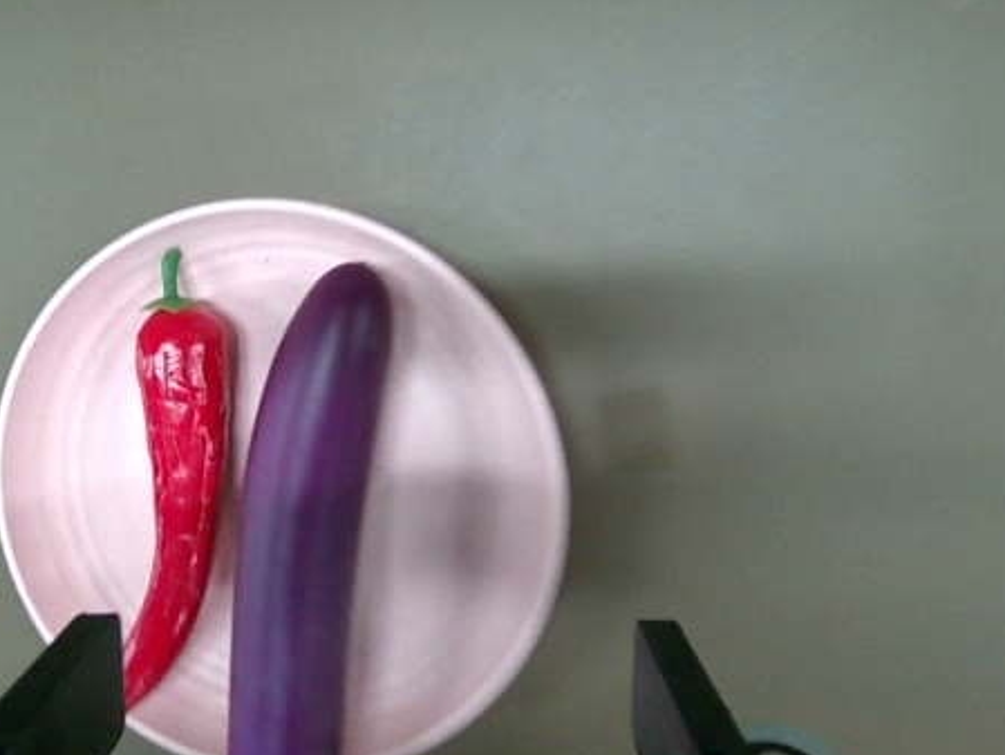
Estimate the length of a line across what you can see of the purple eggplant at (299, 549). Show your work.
Physical size ≈ 3.7 cm
Endpoints: (239, 543), (355, 556)
Size in the image = sqrt((355 - 239)^2 + (556 - 543)^2) = 117 px
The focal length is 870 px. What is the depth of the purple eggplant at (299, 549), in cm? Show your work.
Depth = focal length * physical size / size in the image = 870 * 3.7 / 117 = 27.5 cm
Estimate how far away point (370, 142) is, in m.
0.296
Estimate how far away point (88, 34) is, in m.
0.308
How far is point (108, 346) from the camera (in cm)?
30.4
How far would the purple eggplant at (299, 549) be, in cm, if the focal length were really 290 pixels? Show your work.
Depth = focal length * physical size / size in the image = 290 * 3.7 / 117 = 9.2 cm
